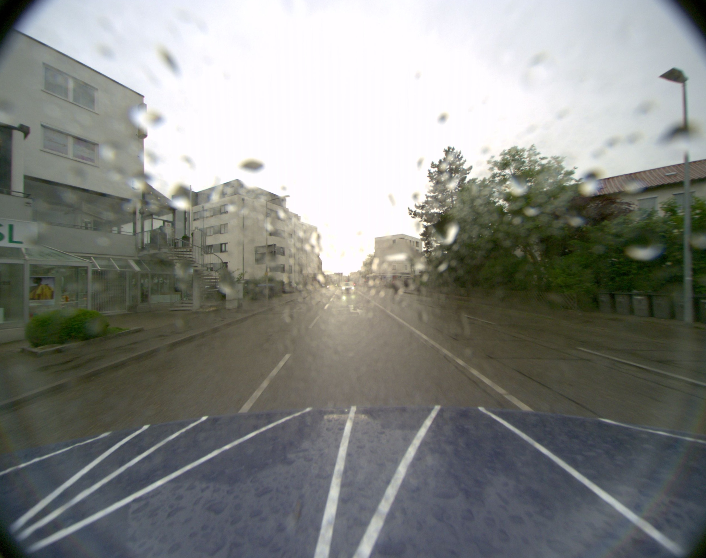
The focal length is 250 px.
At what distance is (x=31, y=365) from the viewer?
204 inches

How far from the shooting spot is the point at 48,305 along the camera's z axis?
8.24 meters

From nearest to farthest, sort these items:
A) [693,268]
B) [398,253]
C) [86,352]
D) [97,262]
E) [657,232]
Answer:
[86,352] → [693,268] → [657,232] → [97,262] → [398,253]

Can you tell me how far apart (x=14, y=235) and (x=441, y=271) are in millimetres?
28464

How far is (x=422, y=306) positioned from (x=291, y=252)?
1316 inches

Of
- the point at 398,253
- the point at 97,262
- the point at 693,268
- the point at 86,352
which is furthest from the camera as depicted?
the point at 398,253

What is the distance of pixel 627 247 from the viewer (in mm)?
10909

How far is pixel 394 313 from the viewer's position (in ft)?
40.0

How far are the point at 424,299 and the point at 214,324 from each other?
16.5 metres

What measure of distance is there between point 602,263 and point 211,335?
1710 cm

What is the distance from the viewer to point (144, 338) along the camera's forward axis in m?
7.45

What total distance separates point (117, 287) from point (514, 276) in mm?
25075

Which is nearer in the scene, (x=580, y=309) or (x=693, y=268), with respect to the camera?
(x=693, y=268)

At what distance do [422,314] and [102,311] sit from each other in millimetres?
17017

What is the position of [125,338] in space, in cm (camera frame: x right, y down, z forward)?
(-665, 173, 730)

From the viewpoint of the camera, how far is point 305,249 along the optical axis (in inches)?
2778

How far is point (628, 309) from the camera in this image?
1037cm

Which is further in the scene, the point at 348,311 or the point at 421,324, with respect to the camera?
the point at 348,311

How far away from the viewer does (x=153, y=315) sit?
13.1 m

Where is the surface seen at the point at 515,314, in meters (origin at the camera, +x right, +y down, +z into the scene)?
(8.21, 1.76, 12.44)

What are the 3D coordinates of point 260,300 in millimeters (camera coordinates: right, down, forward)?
(-7880, 1836, 21132)

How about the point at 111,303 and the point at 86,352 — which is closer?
the point at 86,352

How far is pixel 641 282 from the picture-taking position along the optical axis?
10.4m
